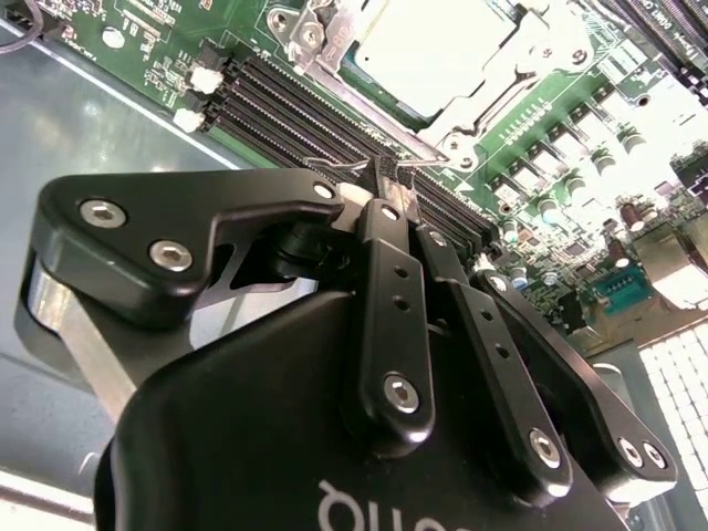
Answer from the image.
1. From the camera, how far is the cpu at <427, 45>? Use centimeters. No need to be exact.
15 cm
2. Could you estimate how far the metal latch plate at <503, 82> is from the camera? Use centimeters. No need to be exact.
16 cm
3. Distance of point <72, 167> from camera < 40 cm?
yes
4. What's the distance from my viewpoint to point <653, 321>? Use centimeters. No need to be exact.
21 cm
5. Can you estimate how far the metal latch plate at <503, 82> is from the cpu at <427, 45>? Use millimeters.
32 mm
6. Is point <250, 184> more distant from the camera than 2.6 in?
yes
